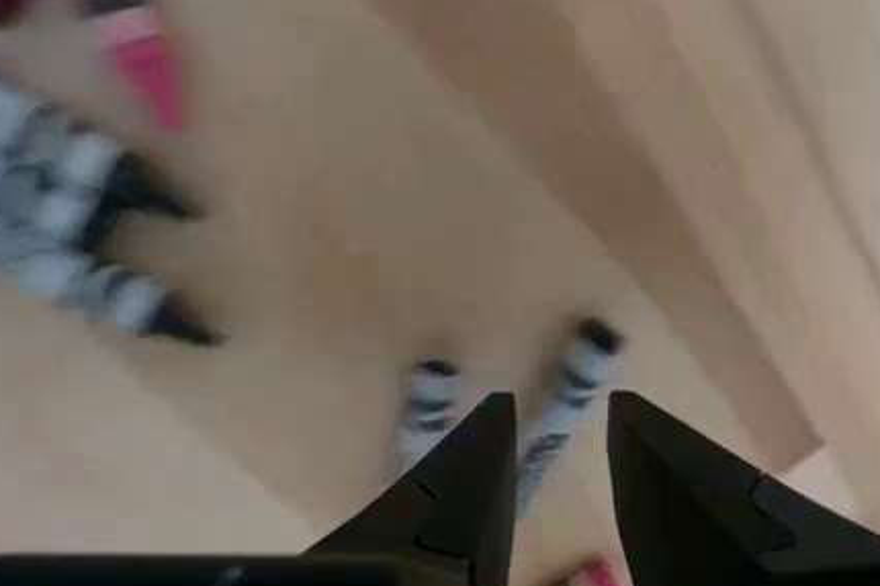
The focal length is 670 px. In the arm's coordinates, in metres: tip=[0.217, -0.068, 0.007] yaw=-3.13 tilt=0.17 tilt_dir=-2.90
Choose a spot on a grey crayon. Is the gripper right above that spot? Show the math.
Grey crayon: at (555, 416)
Spot straight below the gripper: (546, 371)
Offset right in the image ≈ 0.002 m
Offset up in the image ≈ -0.009 m
Image right, in the arm's axes = (cos(yaw), sin(yaw)) = (cos(-3.13), sin(-3.13)) = (-1.000, -0.012)
Image up, in the arm's axes = (-sin(yaw), cos(yaw)) = (0.012, -1.000)
Move = offset right · image right + offset up · image up = 0.002 · (-1.000, -0.012) + (-0.009) · (0.012, -1.000) = (-0.002, 0.009) m
Target = tip + move = (0.217, -0.068) + (-0.002, 0.009) = (0.215, -0.059) m
Length of the move = √((-0.002)² + 0.009²) = 0.009 m
Lined up (within 0.02 m)? 0.009 < 0.02, so yes
